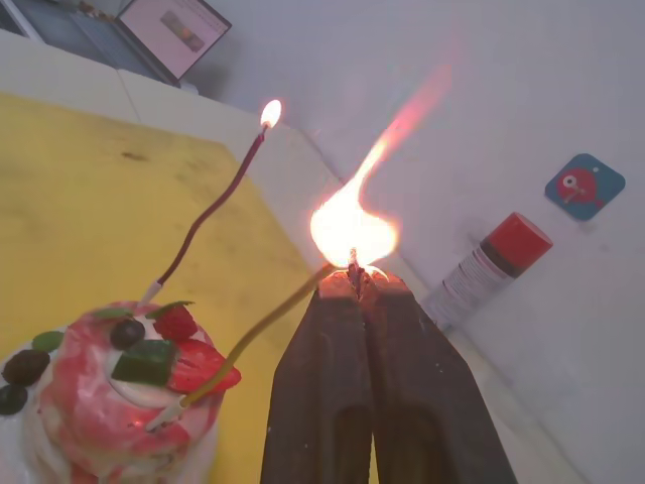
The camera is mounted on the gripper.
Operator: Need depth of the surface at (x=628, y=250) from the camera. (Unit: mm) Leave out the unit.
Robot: 485
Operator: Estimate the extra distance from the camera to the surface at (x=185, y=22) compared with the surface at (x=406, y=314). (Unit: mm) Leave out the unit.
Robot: 983
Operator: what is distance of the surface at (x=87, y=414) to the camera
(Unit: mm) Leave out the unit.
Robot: 161
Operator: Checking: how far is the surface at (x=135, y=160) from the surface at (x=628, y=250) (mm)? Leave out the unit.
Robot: 595
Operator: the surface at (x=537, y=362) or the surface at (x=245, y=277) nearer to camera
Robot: surface at (x=245, y=277)
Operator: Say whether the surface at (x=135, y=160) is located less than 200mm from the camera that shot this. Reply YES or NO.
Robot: NO
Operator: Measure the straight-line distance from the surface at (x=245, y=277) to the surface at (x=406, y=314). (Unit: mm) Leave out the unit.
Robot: 322
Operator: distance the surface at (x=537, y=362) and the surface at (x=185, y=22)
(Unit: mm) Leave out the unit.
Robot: 1135
